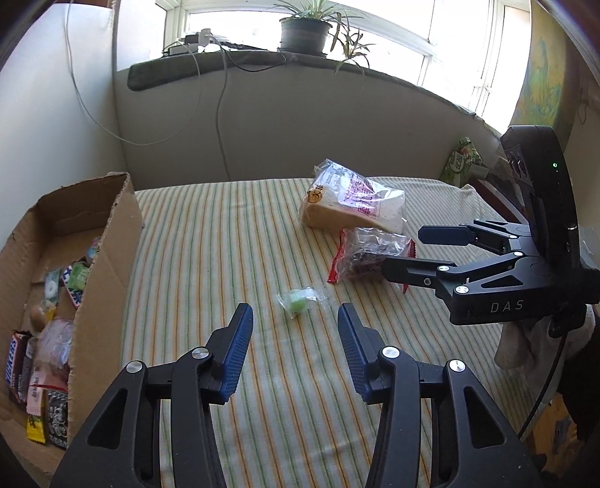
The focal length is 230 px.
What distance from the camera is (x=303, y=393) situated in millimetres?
130

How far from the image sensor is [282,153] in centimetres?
62.0

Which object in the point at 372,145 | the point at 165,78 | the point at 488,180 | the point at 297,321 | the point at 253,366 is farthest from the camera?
the point at 488,180

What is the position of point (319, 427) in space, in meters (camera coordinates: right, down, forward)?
(0.015, 0.112, 0.114)

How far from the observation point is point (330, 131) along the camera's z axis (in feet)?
1.985

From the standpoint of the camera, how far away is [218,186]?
0.932ft

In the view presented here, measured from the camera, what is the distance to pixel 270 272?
0.653ft

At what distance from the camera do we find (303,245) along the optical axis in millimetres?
228

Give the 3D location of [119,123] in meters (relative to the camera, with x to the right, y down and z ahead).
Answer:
(-0.477, -0.342, 0.415)

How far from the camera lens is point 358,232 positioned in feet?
0.665

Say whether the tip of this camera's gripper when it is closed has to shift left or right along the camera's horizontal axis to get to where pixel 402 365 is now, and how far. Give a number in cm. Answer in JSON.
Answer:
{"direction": "right", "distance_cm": 3.8}

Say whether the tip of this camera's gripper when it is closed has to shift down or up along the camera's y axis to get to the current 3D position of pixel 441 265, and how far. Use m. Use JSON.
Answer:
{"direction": "up", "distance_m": 0.025}

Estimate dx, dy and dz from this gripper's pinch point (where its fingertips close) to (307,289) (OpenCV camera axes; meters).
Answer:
(0.010, -0.004, 0.046)

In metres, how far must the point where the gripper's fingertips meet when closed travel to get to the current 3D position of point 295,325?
0.043

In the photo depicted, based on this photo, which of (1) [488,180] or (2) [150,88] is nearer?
(2) [150,88]

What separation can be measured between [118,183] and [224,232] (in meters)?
0.130

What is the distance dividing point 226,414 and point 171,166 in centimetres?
63.9

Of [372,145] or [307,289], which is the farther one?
[372,145]

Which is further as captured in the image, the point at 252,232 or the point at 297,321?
the point at 252,232

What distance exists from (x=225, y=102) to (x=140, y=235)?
44.5 centimetres

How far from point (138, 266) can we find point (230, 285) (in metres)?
0.095

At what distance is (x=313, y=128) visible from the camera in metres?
0.587

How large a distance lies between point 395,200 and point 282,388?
222 mm

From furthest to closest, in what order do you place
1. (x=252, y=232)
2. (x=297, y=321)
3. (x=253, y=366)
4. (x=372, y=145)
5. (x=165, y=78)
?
(x=372, y=145) → (x=165, y=78) → (x=252, y=232) → (x=297, y=321) → (x=253, y=366)

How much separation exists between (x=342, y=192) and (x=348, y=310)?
0.153 m

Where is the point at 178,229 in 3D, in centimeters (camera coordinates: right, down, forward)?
(-12.3, -2.1, 22.0)

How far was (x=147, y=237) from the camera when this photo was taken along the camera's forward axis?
207 mm
